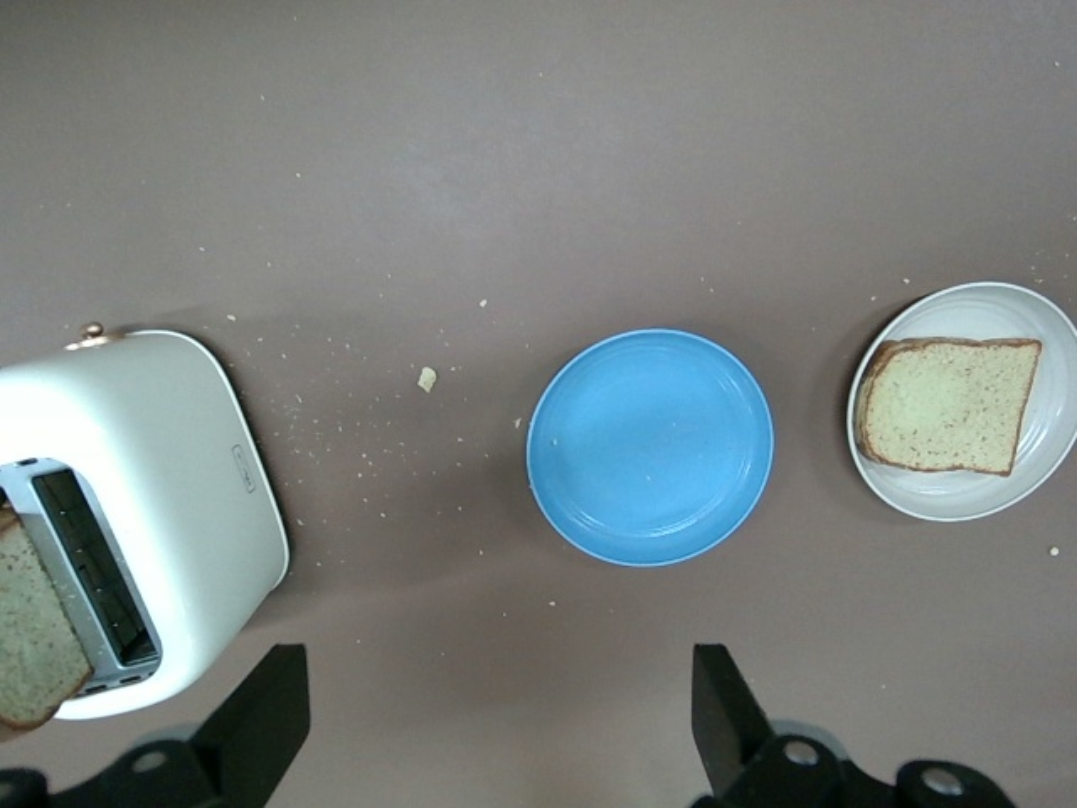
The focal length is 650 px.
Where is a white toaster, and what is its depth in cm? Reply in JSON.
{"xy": [137, 487], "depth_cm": 37.5}
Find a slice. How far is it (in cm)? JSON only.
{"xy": [939, 399], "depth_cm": 51.8}
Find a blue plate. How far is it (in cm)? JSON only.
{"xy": [652, 430], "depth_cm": 53.2}
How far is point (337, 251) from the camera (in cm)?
49.5
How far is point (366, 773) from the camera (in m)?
0.610
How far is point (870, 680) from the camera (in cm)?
60.2
